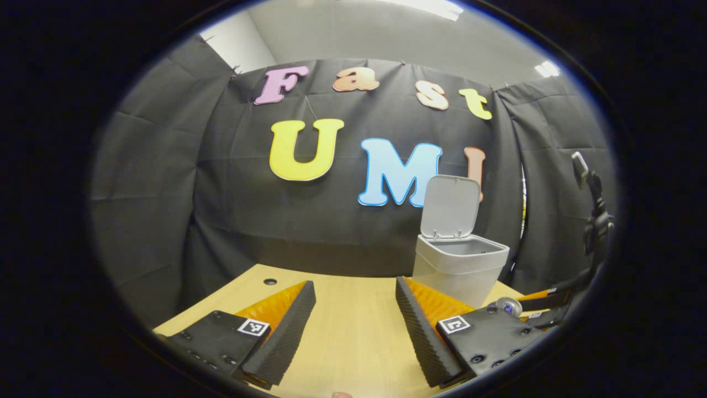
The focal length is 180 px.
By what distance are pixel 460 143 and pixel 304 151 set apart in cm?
76.6

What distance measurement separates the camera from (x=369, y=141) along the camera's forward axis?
742mm

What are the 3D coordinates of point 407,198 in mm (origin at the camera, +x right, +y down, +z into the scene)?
(243, -28, 743)

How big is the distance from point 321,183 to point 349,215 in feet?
0.661

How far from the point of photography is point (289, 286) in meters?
0.624

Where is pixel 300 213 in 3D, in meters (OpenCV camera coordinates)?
(-0.230, 0.043, 0.757)

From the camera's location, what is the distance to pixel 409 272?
75.8 cm

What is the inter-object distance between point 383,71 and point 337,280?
1.281 metres

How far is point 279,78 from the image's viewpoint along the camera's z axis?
2.511ft

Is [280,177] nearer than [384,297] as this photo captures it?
No

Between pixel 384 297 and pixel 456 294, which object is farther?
pixel 384 297

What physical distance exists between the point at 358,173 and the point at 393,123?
333 millimetres

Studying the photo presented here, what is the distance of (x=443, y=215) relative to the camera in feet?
1.688

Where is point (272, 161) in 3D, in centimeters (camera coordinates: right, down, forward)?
(-37.8, -22.9, 75.2)

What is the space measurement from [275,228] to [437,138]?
0.912 m

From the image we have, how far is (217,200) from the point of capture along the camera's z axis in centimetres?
76.0

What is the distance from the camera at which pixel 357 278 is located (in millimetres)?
773

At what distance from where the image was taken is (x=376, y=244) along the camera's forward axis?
0.757 m

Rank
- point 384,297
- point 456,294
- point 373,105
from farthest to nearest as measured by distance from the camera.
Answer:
point 373,105 > point 384,297 > point 456,294

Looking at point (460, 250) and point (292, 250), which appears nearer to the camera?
point (460, 250)

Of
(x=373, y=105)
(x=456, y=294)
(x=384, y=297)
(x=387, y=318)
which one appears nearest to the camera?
(x=456, y=294)

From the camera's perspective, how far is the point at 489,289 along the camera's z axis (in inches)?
12.22

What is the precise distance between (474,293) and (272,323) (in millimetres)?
458
